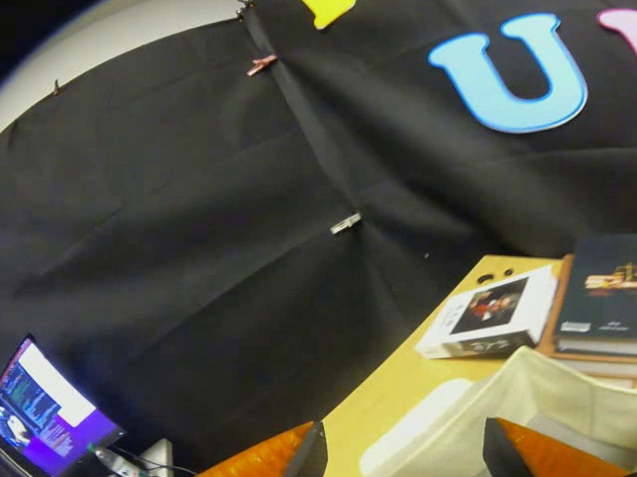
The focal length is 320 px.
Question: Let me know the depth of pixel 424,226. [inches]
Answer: Approximately 39.0 in.

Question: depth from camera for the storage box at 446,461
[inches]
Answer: Approximately 9.4 in.

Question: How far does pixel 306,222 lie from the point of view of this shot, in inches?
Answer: Approximately 42.5 in.

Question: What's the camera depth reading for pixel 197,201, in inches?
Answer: Approximately 36.6 in.

